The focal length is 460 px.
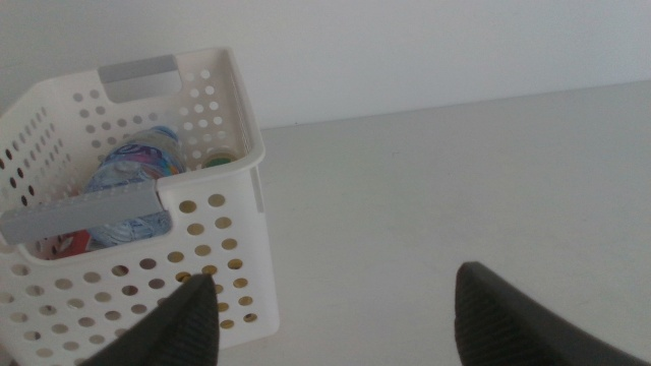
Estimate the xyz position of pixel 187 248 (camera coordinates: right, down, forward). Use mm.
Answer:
(-80, 36, 258)

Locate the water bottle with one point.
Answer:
(133,168)

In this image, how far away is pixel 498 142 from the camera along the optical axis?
507 mm

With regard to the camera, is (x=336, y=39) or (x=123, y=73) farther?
(x=336, y=39)

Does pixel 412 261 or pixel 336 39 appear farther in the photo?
pixel 336 39

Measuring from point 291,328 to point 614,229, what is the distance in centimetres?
26.4

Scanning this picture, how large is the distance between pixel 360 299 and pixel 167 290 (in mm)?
136

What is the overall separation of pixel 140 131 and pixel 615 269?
43.1cm

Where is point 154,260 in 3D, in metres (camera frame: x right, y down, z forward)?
(-0.099, 0.043, 0.259)

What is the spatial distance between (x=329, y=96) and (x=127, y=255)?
0.419m

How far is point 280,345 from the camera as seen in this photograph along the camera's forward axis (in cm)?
31.0

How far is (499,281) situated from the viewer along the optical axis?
103mm

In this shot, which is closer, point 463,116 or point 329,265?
point 329,265

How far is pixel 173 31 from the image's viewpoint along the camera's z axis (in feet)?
1.834

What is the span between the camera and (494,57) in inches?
23.86

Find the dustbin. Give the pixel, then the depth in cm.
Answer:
[219, 219], 26.0 cm

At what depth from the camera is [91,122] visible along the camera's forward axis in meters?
0.455

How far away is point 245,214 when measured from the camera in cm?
25.8

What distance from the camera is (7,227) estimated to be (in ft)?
0.738
